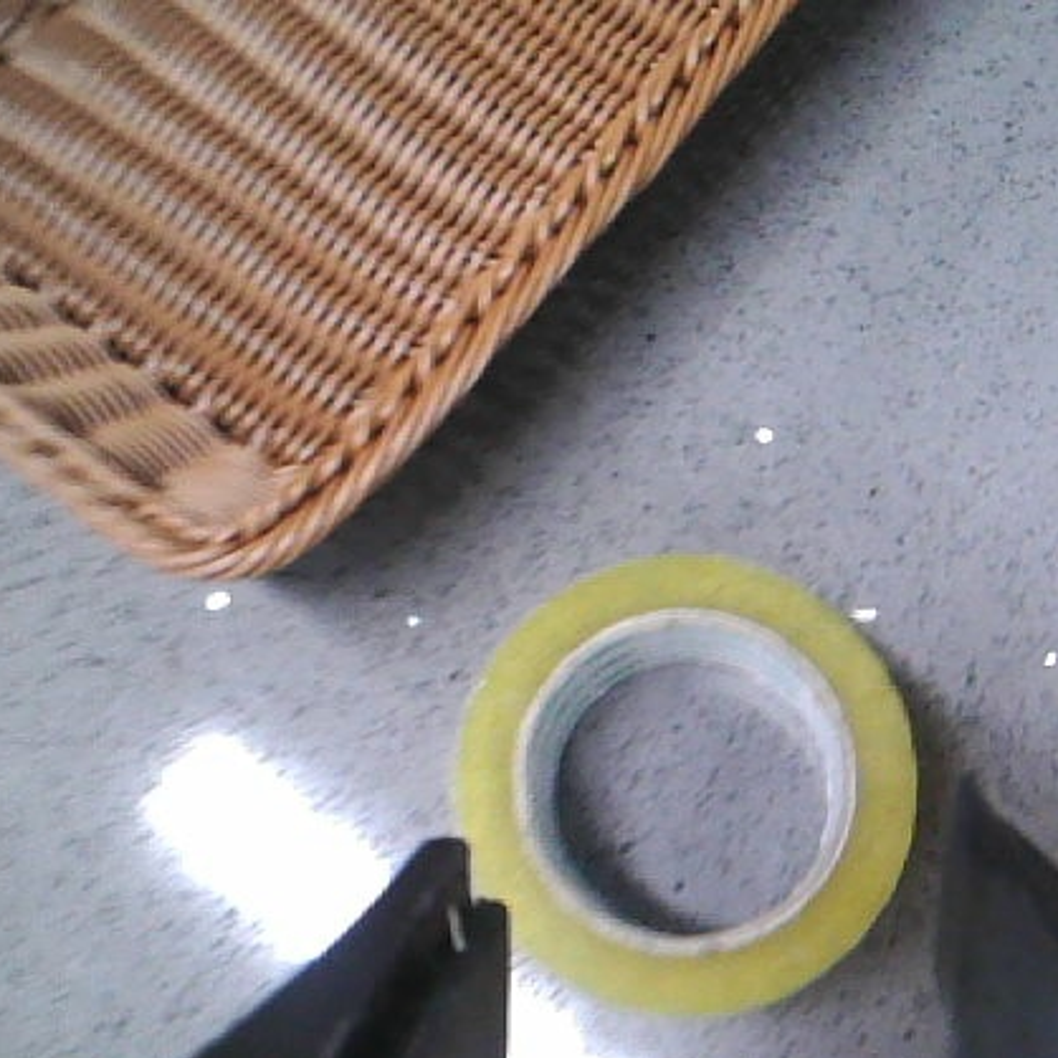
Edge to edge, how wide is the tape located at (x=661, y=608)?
Just about 10.9 cm.

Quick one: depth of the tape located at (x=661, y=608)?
30.7 cm or so.

